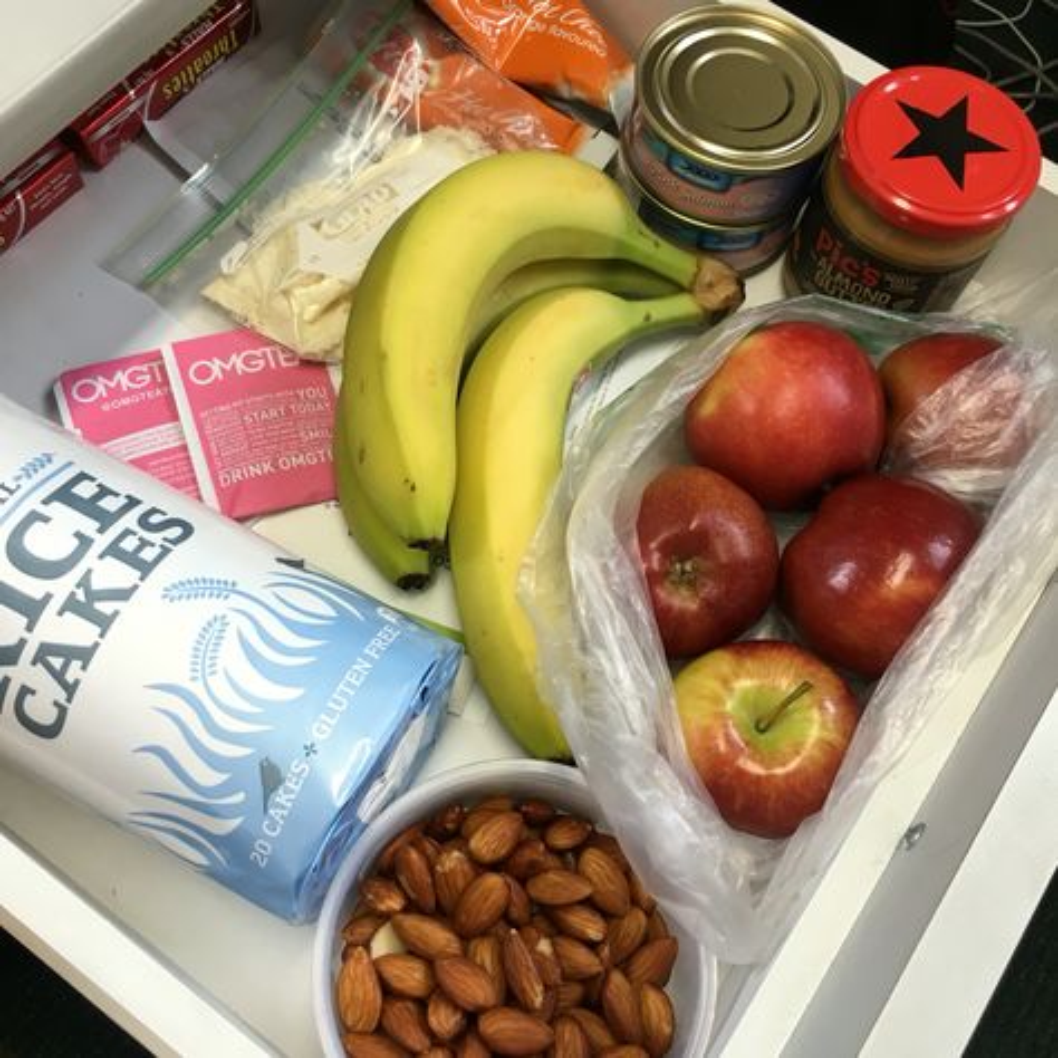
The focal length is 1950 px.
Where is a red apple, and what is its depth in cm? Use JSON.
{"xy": [871, 568], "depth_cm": 69.2}
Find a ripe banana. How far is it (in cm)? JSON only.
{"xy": [525, 476], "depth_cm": 71.6}
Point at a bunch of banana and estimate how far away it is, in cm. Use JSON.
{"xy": [496, 385], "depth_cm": 73.0}
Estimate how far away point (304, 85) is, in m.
0.83
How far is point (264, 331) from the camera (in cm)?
77.4
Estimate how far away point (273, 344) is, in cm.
77.6
